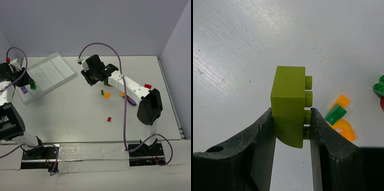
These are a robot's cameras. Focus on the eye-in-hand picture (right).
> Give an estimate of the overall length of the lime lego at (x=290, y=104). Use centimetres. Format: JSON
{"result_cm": 5.5}
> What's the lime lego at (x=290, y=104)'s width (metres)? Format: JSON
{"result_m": 0.025}
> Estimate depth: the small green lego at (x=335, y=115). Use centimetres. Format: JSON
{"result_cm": 30.3}
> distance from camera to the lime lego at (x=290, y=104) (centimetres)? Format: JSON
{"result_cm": 11.7}
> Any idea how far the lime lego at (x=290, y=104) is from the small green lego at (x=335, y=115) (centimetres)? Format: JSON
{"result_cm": 19.8}
